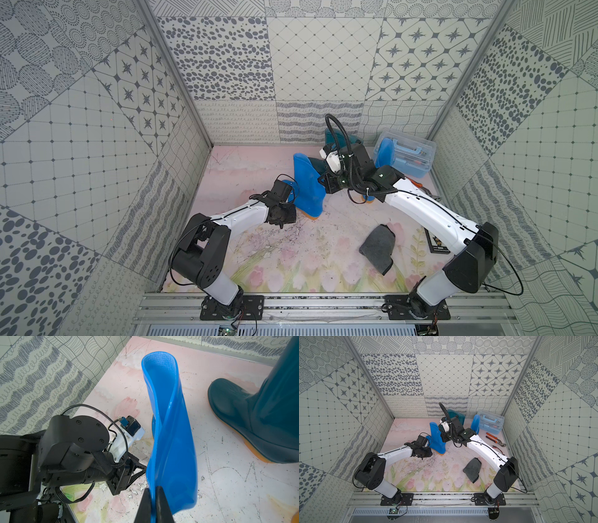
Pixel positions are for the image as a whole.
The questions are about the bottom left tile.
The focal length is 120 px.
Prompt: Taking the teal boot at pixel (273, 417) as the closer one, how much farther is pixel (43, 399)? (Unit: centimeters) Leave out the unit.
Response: 29.8

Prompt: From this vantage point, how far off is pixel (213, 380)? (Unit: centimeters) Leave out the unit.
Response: 38.0

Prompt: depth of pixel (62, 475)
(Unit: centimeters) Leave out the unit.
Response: 17.5

